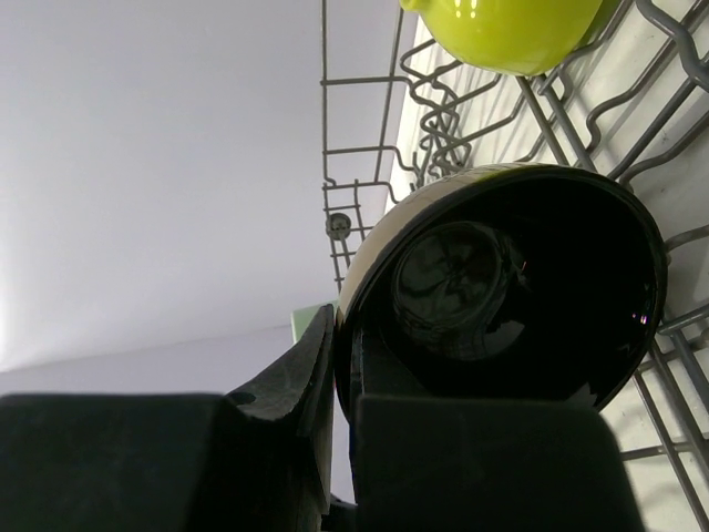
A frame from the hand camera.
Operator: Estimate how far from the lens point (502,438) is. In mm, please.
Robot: Roughly 32 millimeters.
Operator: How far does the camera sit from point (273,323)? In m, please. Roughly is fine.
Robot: It's roughly 1.02 meters from the lens.
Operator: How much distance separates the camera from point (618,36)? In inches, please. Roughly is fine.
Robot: About 6 inches.
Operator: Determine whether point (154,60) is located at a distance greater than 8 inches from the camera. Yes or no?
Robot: Yes
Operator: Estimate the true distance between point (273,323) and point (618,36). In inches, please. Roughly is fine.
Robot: I'd say 37 inches.
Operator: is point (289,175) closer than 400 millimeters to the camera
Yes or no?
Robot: No
